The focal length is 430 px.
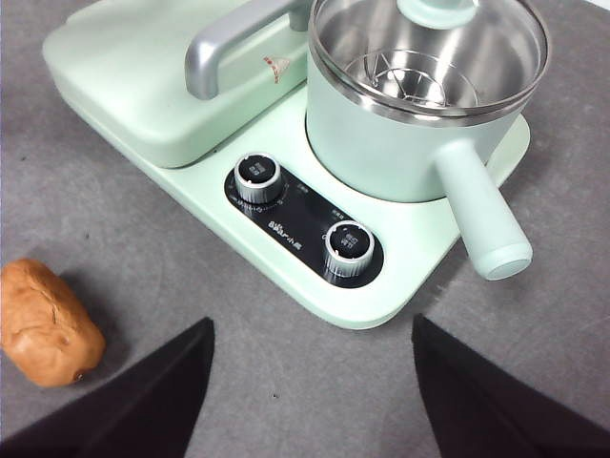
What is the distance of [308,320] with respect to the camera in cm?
33.2

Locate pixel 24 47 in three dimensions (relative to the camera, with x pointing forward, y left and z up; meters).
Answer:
(0.484, 0.325, 0.204)

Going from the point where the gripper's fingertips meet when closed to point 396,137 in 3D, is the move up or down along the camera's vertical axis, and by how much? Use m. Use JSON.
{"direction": "up", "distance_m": 0.086}

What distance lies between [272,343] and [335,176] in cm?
13.7

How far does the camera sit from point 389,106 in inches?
10.02

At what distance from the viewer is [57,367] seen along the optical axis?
27.3cm

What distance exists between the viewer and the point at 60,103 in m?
0.44

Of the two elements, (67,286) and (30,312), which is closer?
(30,312)

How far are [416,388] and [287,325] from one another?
0.340 ft

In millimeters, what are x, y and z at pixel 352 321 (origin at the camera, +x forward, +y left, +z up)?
(277, -26, -60)

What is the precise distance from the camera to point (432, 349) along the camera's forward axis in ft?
0.34

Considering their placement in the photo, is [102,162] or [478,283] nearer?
[478,283]

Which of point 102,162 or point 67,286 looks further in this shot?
point 102,162

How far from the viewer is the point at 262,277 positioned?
350mm

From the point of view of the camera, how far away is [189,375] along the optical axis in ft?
0.33

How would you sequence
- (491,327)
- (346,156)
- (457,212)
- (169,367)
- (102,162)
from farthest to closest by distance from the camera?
1. (102,162)
2. (491,327)
3. (346,156)
4. (457,212)
5. (169,367)

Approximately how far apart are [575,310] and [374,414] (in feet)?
0.61

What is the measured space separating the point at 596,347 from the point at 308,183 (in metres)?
0.25

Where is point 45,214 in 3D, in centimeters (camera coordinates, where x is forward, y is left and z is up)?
(37.1, 22.9, 1.1)

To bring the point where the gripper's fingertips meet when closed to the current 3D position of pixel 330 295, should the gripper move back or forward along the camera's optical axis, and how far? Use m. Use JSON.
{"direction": "forward", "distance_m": 0.160}

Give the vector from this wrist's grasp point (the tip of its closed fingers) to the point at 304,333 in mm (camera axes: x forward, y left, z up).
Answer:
(203, 7, -51)

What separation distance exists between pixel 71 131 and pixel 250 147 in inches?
7.98

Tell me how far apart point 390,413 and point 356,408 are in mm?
23

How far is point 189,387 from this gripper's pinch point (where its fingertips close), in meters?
0.04

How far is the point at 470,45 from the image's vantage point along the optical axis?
328mm

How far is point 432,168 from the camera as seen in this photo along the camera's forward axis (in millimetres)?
286

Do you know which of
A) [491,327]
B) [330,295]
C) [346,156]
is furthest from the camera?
[491,327]
